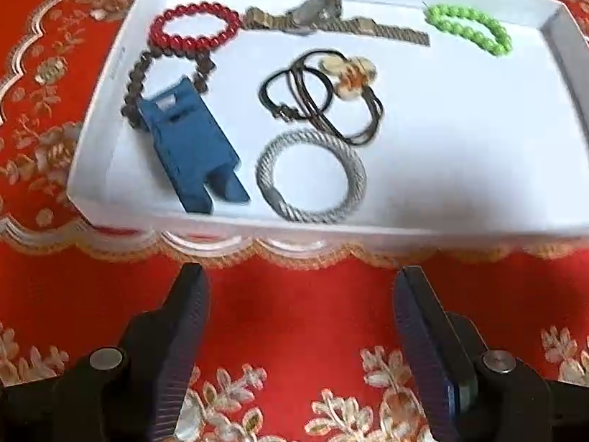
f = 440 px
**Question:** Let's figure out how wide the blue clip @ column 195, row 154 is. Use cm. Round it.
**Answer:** 3 centimetres

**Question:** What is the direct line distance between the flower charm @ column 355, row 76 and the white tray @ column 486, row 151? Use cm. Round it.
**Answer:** 10 centimetres

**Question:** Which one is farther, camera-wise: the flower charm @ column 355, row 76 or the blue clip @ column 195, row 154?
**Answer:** The flower charm

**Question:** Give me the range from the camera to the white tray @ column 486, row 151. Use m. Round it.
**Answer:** 0.26 metres

